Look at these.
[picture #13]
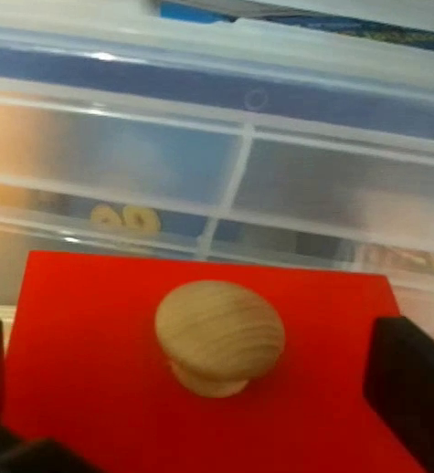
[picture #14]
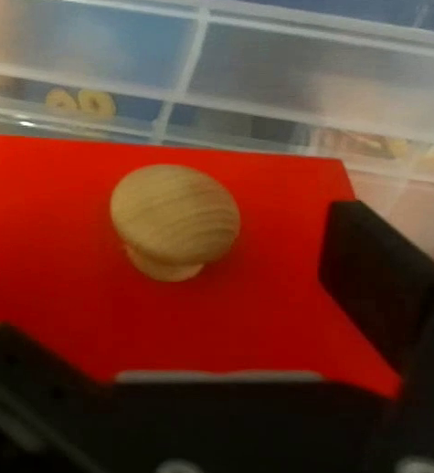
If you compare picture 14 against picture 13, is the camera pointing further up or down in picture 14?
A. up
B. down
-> B
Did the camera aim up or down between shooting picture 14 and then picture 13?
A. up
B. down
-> A
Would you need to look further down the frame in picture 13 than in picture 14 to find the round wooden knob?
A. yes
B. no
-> A
